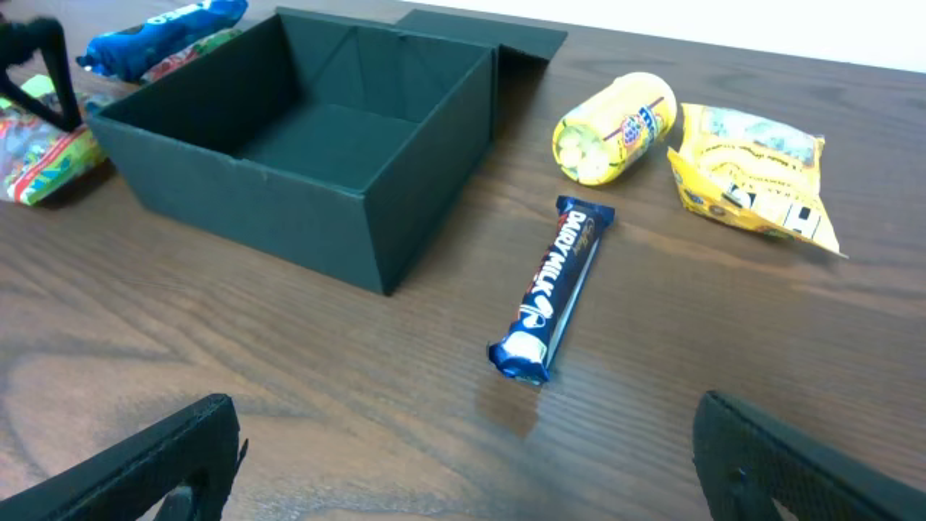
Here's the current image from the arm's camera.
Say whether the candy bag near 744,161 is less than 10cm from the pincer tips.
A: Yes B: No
B
